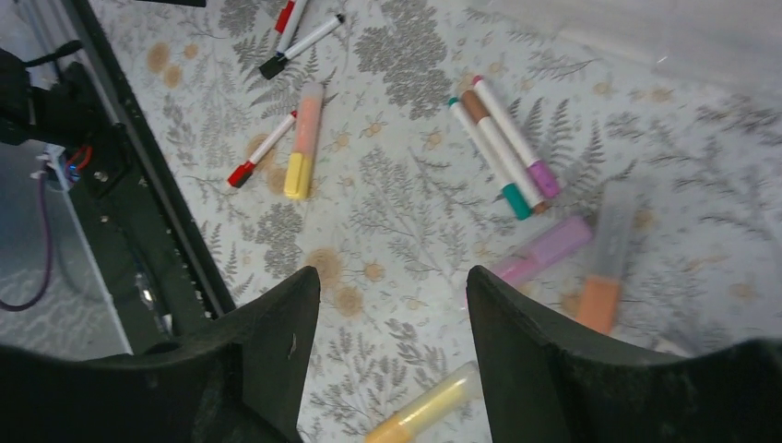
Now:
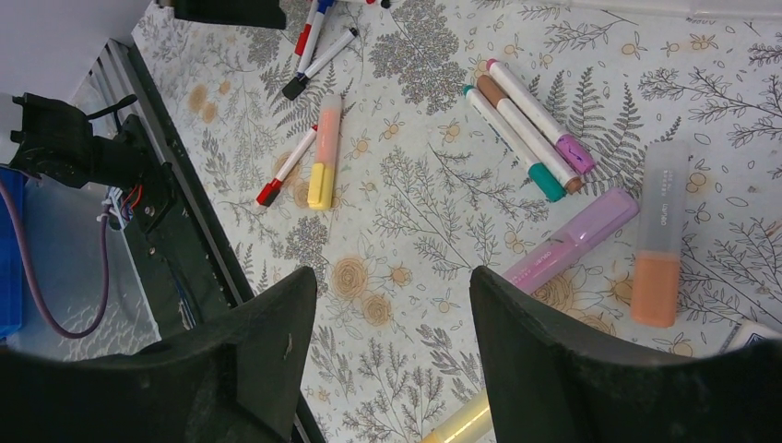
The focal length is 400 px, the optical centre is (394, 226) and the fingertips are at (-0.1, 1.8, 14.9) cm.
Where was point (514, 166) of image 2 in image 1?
[488, 181]
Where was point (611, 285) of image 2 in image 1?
[561, 299]
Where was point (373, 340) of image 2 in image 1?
[343, 328]
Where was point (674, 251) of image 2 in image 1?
[617, 277]
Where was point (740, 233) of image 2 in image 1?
[668, 265]
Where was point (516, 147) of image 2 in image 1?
[493, 165]
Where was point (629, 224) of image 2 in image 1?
[582, 248]
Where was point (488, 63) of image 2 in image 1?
[474, 79]
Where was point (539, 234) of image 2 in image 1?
[504, 248]
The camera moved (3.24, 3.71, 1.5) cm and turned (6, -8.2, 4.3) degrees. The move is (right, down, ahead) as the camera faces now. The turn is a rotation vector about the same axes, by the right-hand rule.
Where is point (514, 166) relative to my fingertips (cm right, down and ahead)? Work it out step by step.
Match in image 1: (488, 181)
Lens distortion: small
Corrected for the turn = (488, 181) rotated by (-6, 8.2, -4.3) degrees = (548, 213)
Parallax in y = 213 - 166 = 47 px
Pixels from centre = 213 - 226 = -13 px
Depth = (focal length * move down - pixels from centre * move ahead) / parallax = (400 * 3.71 - (-13) * 1.5) / 47 = (1484 - (-19.5)) / 47 = 1503.5 / 47 = 32.0 cm
Right of the camera = (x - centre x) * depth / focal length = (514 - 394) * 32.0 / 400 = 9.6 cm
Down from the camera = (y - centre y) * depth / focal length = (166 - 226) * 32.0 / 400 = -4.8 cm
Offset = (right, down, depth) - fingertips = (9.6, -4.8, 32.0) - (-0.1, 1.8, 14.9) = (9.7, -6.6, 17.1) cm
Would closing now pinch that exact spot? no
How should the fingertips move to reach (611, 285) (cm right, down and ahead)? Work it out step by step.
Match in image 1: (561, 299)
Lens distortion: small
Corrected for the turn = (561, 299) rotated by (-6, 8.2, -4.3) degrees = (646, 334)
Parallax in y = 334 - 285 = 49 px
Pixels from centre = 334 - 226 = 108 px
Depth = (focal length * move down - pixels from centre * move ahead) / parallax = (400 * 3.71 - 108 * 1.5) / 49 = (1484 - 162) / 49 = 1322 / 49 = 27.0 cm
Right of the camera = (x - centre x) * depth / focal length = (611 - 394) * 27.0 / 400 = 14.6 cm
Down from the camera = (y - centre y) * depth / focal length = (285 - 226) * 27.0 / 400 = 4.0 cm
Offset = (right, down, depth) - fingertips = (14.6, 4.0, 27.0) - (-0.1, 1.8, 14.9) = (14.7, 2.2, 12.1) cm
Would closing now pinch that exact spot? no
